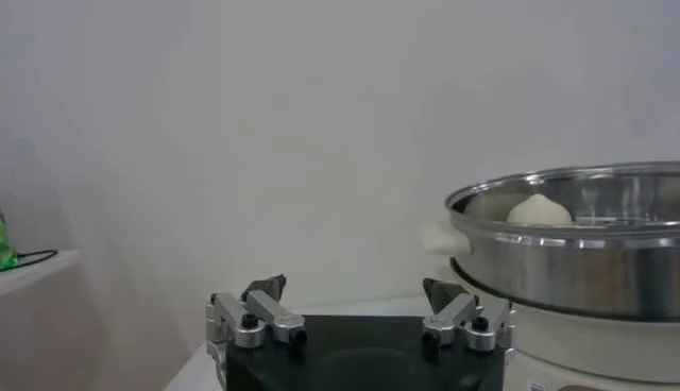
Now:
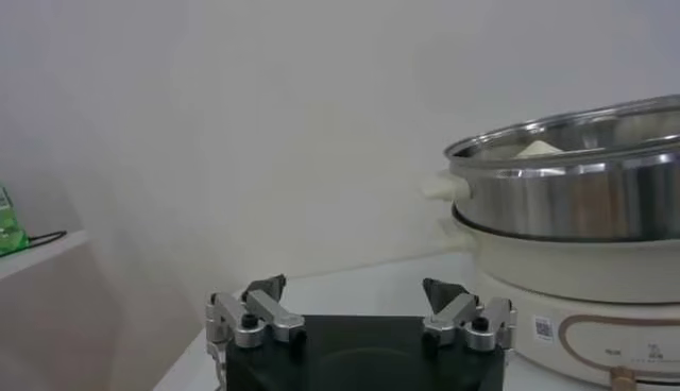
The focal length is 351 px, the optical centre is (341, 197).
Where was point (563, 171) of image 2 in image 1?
[563, 243]
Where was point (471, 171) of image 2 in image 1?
[471, 229]
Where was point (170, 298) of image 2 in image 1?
[158, 320]
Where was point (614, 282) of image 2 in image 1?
[612, 357]
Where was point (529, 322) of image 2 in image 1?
[524, 386]
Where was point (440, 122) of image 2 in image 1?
[441, 163]
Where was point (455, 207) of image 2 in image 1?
[454, 260]
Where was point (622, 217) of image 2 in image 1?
[621, 294]
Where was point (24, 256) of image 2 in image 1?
[13, 277]
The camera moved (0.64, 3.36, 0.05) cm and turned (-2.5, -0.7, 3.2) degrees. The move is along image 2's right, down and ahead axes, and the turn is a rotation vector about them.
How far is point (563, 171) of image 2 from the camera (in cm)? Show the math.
Same point in image 1: (563, 243)
Lens distortion: small
Corrected for the turn = (563, 243) rotated by (2.5, 0.7, -3.2) degrees = (570, 215)
Disparity in y = 215 - 171 = 44 px
Pixels from centre = 215 - 197 = 18 px
Depth = (focal length · move down - pixels from centre · move ahead) / disparity = (351 · 3.36 - 18 · 0.05) / 44 = (1179.36 - 0.9) / 44 = 1178.46 / 44 = 26.8 cm
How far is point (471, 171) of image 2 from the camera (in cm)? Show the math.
Same point in image 1: (471, 229)
Lens distortion: small
Corrected for the turn = (471, 229) rotated by (2.5, 0.7, -3.2) degrees = (477, 206)
Disparity in y = 206 - 171 = 35 px
Pixels from centre = 206 - 197 = 9 px
Depth = (focal length · move down - pixels from centre · move ahead) / disparity = (351 · 3.36 - 9 · 0.05) / 35 = (1179.36 - 0.45) / 35 = 1178.91 / 35 = 33.7 cm
